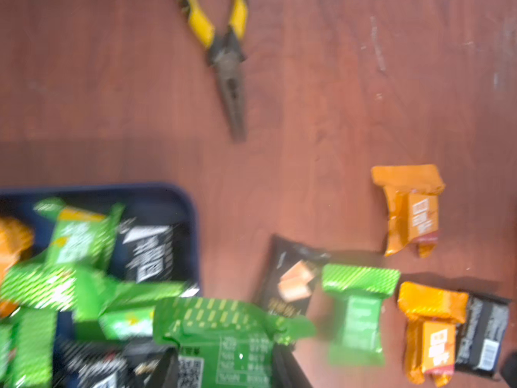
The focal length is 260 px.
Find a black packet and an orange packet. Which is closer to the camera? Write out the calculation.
Black packet: pixel (297, 263), depth ≈ 22.4 cm
Orange packet: pixel (413, 186), depth ≈ 25.3 cm
Compare the depths: 22.4 < 25.3
Answer: black packet
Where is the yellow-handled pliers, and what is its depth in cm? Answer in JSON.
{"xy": [222, 46], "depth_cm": 22.3}
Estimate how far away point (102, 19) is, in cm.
22.2
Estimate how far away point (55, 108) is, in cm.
21.2
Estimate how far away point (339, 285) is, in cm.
22.8
